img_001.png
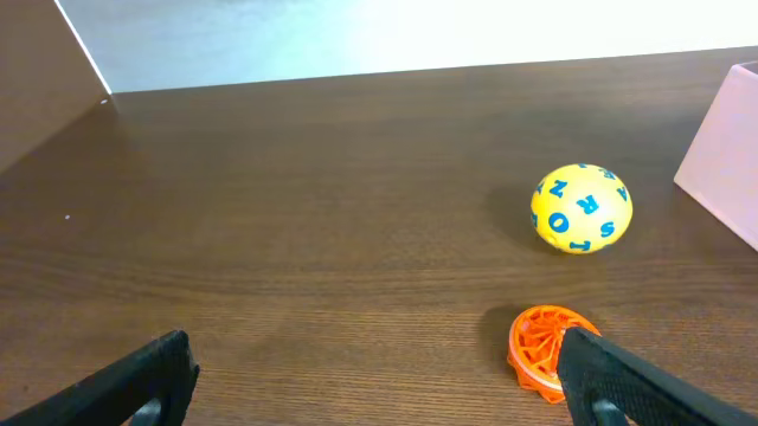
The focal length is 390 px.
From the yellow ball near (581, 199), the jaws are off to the left as seen in the photo.
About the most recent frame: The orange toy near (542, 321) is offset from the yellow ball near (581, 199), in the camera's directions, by 4 cm to the left, 7 cm down and 3 cm back.
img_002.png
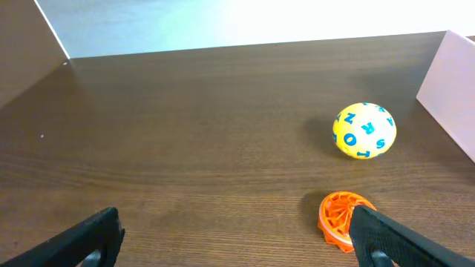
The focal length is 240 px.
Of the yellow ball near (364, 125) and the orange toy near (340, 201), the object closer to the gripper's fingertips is the orange toy.
